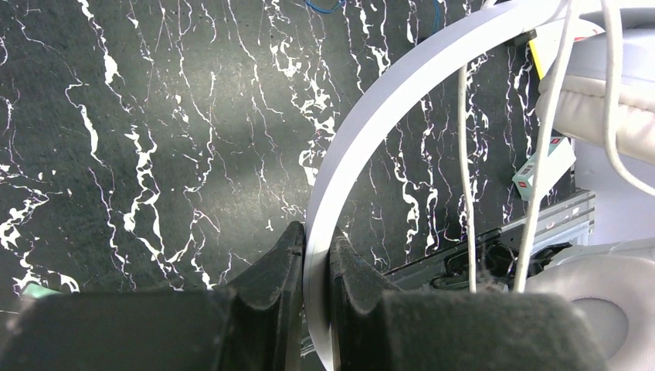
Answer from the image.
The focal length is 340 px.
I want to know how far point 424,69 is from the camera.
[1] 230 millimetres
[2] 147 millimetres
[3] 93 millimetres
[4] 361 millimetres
3
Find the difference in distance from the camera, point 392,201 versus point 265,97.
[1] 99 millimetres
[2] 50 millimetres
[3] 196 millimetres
1
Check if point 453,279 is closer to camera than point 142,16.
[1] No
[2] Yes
1
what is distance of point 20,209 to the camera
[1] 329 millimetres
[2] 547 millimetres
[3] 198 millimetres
1
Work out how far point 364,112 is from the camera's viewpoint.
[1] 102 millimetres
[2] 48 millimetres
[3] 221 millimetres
1
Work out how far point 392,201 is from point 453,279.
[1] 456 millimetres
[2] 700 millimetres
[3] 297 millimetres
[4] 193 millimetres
4
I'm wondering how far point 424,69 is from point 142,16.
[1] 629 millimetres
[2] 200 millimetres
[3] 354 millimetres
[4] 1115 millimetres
3
